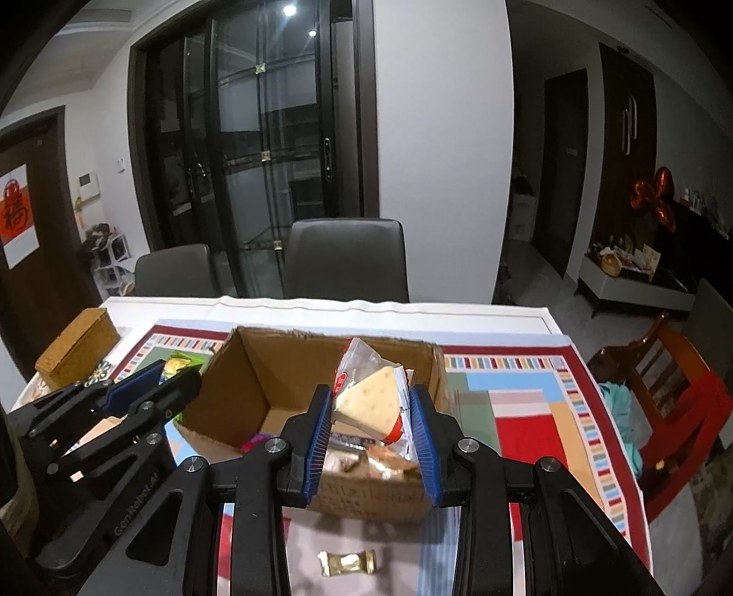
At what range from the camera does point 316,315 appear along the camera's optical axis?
596mm

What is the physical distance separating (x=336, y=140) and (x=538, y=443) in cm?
135.9

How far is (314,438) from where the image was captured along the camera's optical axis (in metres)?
0.08

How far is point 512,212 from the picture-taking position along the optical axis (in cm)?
288.1

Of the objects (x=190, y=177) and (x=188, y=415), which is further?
(x=190, y=177)

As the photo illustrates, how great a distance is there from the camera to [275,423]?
1.178 ft

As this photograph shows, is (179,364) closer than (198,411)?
Yes

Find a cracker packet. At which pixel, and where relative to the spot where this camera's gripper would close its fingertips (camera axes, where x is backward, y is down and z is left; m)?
(374, 399), offset (0.012, -0.001, 0.000)

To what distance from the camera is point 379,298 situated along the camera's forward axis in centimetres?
85.6

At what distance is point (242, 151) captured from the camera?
1.21 metres

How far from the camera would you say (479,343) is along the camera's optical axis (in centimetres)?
50.4

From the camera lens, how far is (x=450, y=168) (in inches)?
41.89

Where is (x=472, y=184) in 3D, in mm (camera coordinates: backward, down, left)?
(-1090, -579, -448)

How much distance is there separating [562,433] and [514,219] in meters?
3.25

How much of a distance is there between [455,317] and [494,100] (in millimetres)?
1012

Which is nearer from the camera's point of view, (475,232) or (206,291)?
(206,291)

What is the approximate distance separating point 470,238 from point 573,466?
3.731ft

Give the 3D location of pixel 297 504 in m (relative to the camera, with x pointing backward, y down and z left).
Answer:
(-0.063, 0.052, 0.020)
